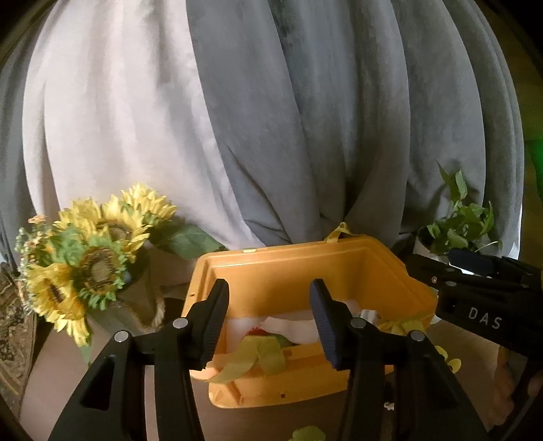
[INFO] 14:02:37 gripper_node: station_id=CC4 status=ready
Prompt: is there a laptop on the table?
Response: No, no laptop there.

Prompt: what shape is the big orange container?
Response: It's roughly rectangular with rounded corners.

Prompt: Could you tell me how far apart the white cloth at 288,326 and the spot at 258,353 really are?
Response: 126 mm

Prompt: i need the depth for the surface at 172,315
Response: 369 mm

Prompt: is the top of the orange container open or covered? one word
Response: Open

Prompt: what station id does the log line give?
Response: The station id is CC4.

